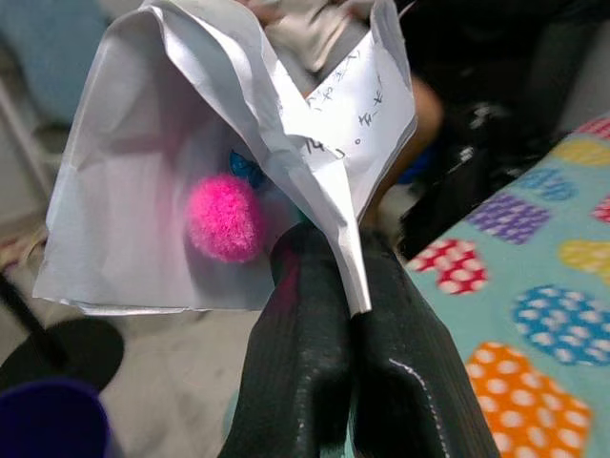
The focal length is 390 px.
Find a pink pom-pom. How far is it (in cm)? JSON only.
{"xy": [224, 218], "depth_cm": 10.2}
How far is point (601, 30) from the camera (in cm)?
84.0
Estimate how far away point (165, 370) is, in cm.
91.5
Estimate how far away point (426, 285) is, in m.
0.58
